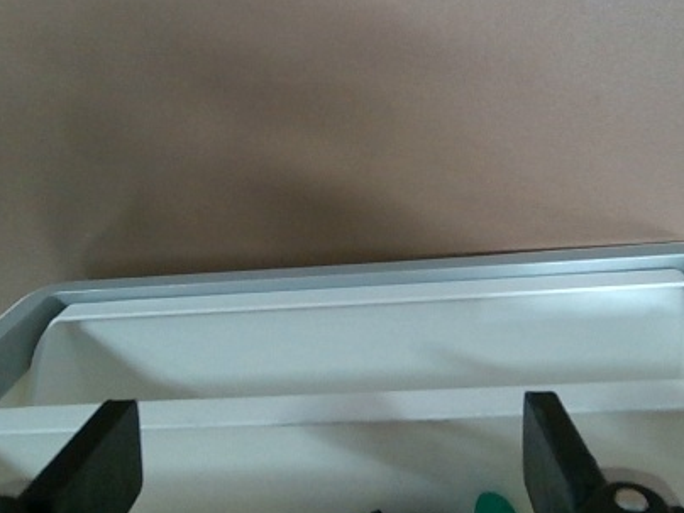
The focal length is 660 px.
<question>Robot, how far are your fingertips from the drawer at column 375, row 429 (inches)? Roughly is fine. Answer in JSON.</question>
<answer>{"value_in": 1}</answer>
